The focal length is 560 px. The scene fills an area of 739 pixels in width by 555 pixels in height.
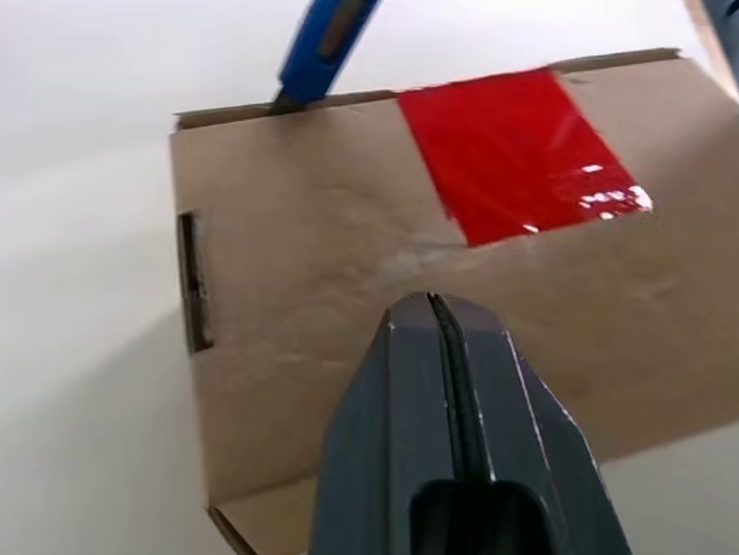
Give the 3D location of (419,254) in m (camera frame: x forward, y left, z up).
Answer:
(0.113, -0.010, 0.005)

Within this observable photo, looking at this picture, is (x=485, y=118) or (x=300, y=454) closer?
(x=300, y=454)

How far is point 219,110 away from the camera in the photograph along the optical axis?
13.9cm

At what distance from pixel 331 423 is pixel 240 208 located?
2.62 inches

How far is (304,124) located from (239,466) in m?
0.081

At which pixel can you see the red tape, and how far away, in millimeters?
(515, 151), 131 millimeters

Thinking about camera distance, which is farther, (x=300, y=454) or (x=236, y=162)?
(x=236, y=162)

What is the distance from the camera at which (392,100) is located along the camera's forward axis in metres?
0.141

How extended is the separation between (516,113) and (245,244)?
2.97 inches

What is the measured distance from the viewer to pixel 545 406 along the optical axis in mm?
65

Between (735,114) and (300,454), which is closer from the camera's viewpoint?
(300,454)

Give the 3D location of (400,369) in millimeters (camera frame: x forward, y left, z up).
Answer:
(66, -4, -11)

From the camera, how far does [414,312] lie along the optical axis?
0.258 feet

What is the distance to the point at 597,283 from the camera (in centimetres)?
10.9

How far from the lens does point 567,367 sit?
0.325ft

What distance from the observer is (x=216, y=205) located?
12.0 centimetres

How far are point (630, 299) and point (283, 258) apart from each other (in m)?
0.068

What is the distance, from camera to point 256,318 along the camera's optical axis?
0.336 feet
